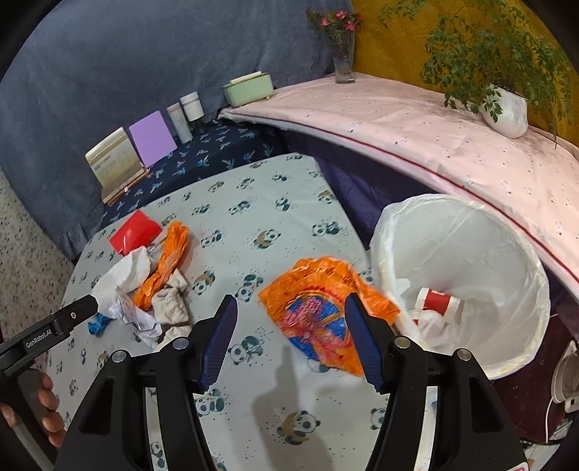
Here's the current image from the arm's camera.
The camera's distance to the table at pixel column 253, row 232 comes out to 30.9cm.
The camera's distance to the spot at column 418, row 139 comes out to 33.1cm.
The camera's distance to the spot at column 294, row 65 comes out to 85.9cm.
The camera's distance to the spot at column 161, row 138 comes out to 76.1cm.
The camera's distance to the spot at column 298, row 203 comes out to 33.3cm.
